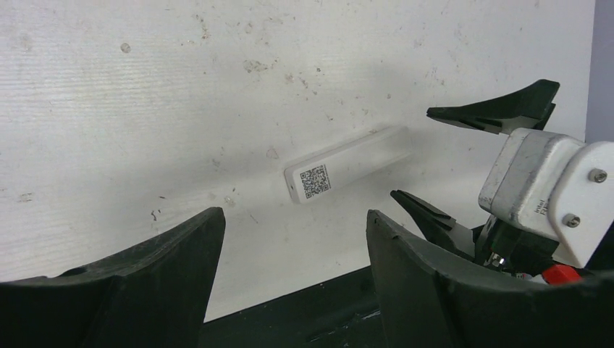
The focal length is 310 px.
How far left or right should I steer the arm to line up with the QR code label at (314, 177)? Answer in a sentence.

Lining my fingers up with the QR code label at (314, 177) takes a sideways move of 0.5 inches right.

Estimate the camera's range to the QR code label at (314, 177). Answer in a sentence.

Measured from the camera, the QR code label at (314, 177) is 11.7 inches away.

